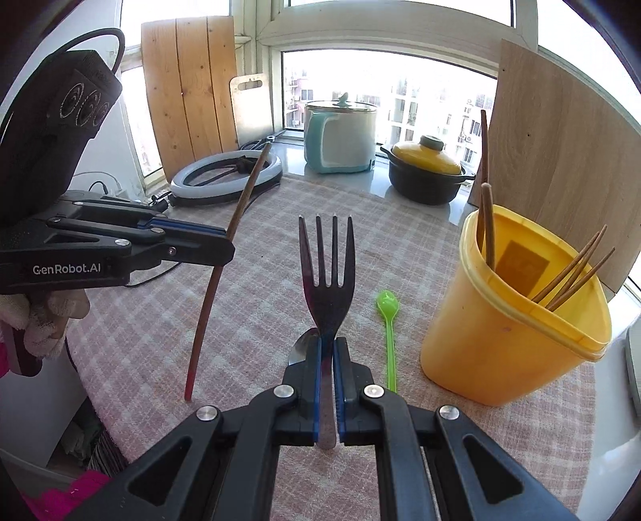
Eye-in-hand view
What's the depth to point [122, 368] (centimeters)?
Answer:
19.6 cm
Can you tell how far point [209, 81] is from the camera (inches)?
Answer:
16.6 in
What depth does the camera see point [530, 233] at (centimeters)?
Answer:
15.7 cm
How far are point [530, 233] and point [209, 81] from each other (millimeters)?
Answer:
703 mm
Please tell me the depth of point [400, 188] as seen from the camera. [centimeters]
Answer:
44.5 cm
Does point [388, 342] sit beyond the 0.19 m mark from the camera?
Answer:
yes
